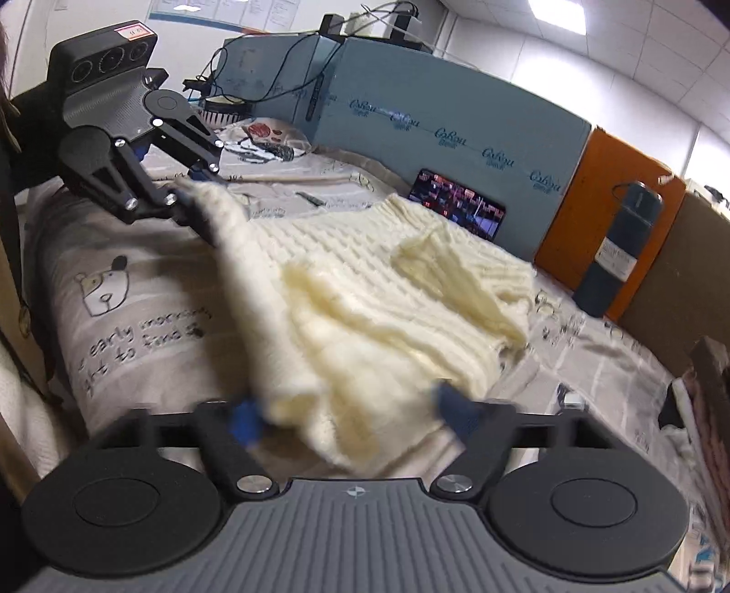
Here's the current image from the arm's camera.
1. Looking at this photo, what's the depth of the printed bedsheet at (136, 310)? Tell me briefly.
Relative to the camera, the printed bedsheet at (136, 310) sits at a depth of 17 centimetres.
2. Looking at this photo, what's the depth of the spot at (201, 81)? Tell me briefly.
Relative to the camera, the spot at (201, 81) sits at a depth of 88 centimetres.
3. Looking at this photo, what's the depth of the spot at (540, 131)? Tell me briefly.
Relative to the camera, the spot at (540, 131) sits at a depth of 45 centimetres.
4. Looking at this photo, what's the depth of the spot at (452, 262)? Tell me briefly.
Relative to the camera, the spot at (452, 262) sits at a depth of 27 centimetres.
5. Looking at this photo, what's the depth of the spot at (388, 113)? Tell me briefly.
Relative to the camera, the spot at (388, 113) sits at a depth of 56 centimetres.
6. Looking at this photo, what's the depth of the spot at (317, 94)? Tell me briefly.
Relative to the camera, the spot at (317, 94) sits at a depth of 66 centimetres.
